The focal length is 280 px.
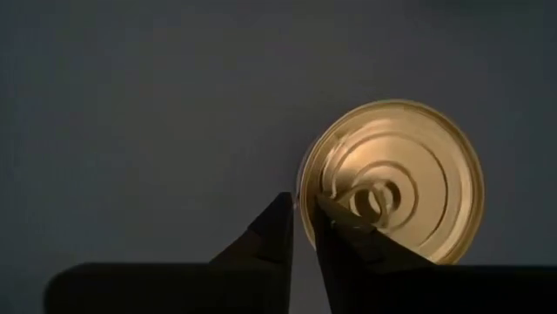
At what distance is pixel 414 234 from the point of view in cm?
11.7

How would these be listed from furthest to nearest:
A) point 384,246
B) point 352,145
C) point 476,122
point 476,122, point 352,145, point 384,246

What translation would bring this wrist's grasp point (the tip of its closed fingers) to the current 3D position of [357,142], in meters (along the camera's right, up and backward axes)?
(0.021, 0.026, -0.006)

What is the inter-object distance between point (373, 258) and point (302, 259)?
118 millimetres

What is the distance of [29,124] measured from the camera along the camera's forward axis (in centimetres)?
15.8

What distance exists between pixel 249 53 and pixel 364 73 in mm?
70

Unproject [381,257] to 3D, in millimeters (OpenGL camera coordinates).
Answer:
(22, -21, -61)

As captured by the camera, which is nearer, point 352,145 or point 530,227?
point 352,145

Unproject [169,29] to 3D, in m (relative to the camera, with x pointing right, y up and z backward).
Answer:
(-0.065, 0.076, -0.163)

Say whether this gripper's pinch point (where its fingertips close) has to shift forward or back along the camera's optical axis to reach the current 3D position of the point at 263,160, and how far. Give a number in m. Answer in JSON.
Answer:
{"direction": "forward", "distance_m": 0.060}

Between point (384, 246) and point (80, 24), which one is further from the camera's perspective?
point (80, 24)

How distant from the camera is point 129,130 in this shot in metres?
0.162

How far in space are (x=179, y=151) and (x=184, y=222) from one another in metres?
0.042

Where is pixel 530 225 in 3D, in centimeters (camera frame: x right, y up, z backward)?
(16.6, -4.3, -18.5)

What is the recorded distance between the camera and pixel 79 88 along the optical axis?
0.160 m

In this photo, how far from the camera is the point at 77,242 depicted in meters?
0.161

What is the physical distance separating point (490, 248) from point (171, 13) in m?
0.247

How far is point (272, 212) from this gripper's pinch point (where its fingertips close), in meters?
0.027

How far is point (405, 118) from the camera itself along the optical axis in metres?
0.117

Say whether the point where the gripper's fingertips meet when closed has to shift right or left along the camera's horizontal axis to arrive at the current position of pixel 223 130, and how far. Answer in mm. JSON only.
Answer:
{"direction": "left", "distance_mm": 44}

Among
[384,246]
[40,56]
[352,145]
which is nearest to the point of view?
[384,246]

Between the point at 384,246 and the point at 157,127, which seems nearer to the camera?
the point at 384,246

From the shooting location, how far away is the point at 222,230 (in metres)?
0.168

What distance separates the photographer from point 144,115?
0.163 meters

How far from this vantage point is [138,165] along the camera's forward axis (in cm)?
16.3

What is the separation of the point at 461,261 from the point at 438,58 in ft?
0.428
